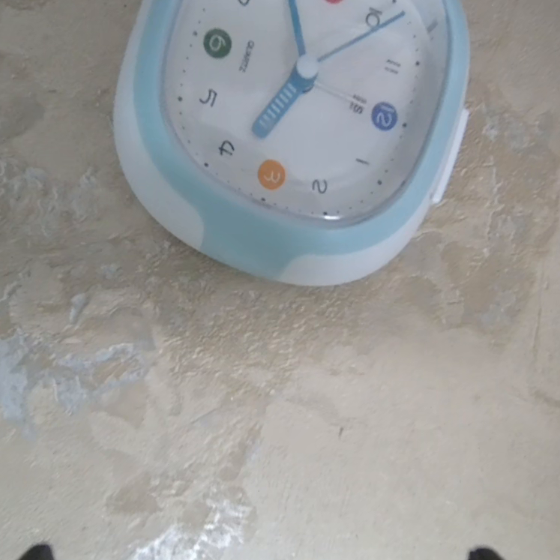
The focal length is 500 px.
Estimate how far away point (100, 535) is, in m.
0.160
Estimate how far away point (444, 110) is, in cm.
14.4
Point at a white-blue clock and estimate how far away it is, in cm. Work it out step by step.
Location: (298, 61)
Edges: (133, 31), (460, 140)
Apparent size = √((460 − 133)² + (140 − 31)²) = 345 px
Real size ≈ 9.5 cm
Depth = focal length × real size / apparent size = 500 × 9.5 / 345 = 13.8 cm
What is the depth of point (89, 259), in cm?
16.2
